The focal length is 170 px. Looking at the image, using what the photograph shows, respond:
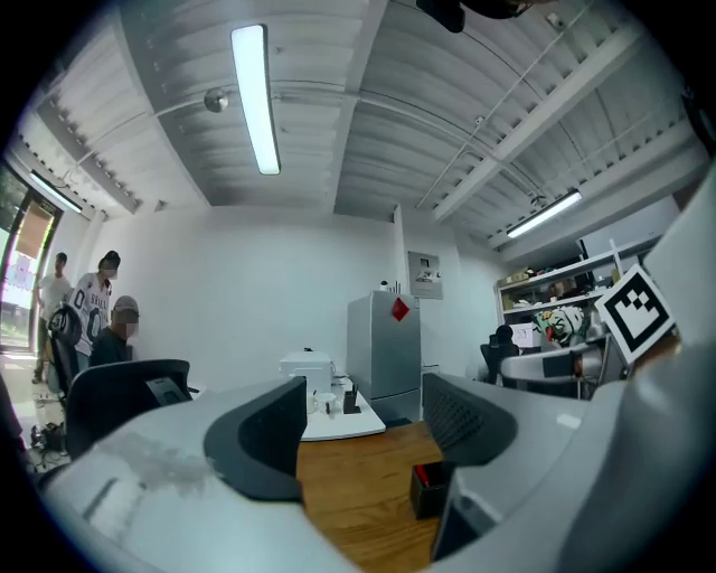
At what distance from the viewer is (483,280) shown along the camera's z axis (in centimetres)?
247.5

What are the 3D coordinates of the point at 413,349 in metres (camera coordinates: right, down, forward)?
(0.422, 0.489, 1.332)

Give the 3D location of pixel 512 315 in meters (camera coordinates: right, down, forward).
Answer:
(2.626, 0.422, 2.370)

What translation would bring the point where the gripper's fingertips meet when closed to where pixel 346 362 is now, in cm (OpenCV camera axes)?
(-16.8, 65.1, 148.4)

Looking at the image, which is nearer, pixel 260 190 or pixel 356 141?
pixel 356 141

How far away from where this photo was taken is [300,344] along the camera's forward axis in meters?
1.596

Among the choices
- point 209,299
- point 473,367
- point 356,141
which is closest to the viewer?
point 356,141

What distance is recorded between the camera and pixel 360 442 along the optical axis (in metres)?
0.536

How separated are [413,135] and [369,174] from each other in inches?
24.18

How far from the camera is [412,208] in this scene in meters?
2.112

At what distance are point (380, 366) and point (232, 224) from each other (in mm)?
2234

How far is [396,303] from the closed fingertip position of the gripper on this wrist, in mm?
1271

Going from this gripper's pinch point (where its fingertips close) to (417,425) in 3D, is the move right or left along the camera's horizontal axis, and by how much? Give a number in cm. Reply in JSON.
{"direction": "right", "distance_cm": 25.2}

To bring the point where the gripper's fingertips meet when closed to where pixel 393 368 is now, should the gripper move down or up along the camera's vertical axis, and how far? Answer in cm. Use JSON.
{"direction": "down", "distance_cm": 54.4}

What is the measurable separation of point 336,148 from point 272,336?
1837 mm

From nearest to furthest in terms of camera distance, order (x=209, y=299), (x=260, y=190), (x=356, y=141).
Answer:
(x=356, y=141) → (x=209, y=299) → (x=260, y=190)

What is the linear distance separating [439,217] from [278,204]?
2108 mm

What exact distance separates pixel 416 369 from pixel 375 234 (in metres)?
1.628

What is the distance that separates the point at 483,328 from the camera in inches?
88.89

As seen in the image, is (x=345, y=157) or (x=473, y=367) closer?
(x=345, y=157)

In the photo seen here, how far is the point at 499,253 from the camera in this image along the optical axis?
280.7cm

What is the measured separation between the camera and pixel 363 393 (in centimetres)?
121.4

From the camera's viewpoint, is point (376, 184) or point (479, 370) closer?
point (376, 184)

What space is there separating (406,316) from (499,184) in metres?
2.022

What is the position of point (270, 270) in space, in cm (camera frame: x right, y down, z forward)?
(-98.8, -22.1, 167.5)

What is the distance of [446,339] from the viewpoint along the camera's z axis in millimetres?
1811

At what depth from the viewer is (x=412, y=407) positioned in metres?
1.217
